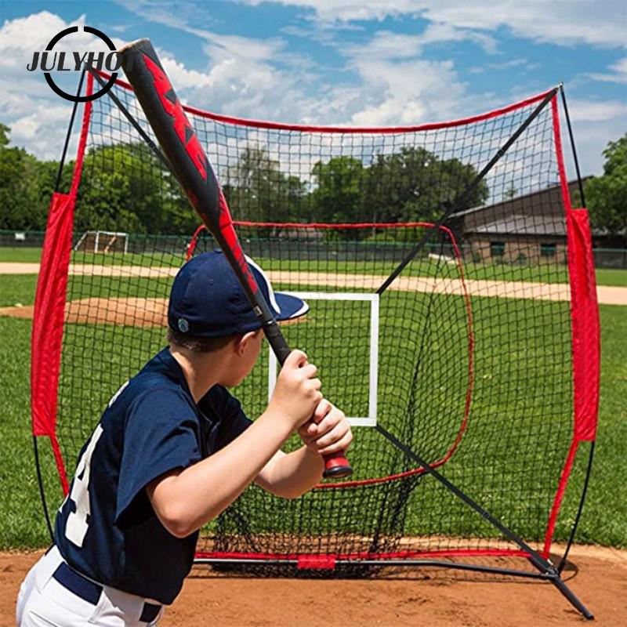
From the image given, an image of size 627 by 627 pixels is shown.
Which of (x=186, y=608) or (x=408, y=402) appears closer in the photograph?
(x=186, y=608)

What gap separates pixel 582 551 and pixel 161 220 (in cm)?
336

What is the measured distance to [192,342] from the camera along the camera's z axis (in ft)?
7.94

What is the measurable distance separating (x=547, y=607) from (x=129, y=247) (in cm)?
478

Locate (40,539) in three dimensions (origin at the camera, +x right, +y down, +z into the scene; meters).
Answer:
(-1.54, 1.27, 5.17)

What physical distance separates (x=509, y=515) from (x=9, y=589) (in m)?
3.16

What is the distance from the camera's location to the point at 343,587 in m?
4.67

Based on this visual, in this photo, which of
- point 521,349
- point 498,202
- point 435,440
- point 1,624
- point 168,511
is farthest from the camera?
point 521,349

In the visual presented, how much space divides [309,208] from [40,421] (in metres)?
2.37

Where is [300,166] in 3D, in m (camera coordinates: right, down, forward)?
(-0.07, -0.84, 5.28)

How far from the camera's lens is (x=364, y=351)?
12.1 meters

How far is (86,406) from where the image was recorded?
26.5 ft

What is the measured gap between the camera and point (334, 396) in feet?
29.2

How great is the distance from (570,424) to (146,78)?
646 cm

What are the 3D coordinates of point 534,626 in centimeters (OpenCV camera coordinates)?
(102, 145, 425)

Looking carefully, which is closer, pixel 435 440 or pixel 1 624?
pixel 1 624

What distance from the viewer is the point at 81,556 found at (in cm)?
238

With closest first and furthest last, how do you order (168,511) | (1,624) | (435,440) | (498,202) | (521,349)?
(168,511)
(1,624)
(498,202)
(435,440)
(521,349)

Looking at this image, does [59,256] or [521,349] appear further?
[521,349]

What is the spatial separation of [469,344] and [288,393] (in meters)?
3.18

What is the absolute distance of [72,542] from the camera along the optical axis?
2.41 meters

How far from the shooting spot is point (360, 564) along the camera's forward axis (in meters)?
4.87

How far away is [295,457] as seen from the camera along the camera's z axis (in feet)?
8.95
